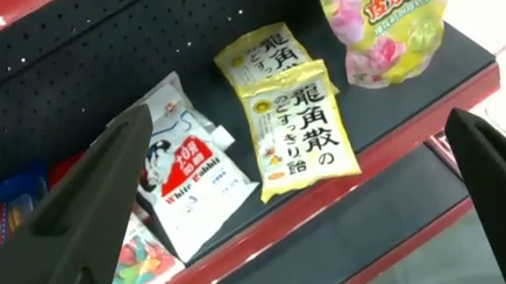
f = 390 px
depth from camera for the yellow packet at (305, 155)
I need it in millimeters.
499 mm
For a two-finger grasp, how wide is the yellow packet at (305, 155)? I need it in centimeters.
11.9 cm
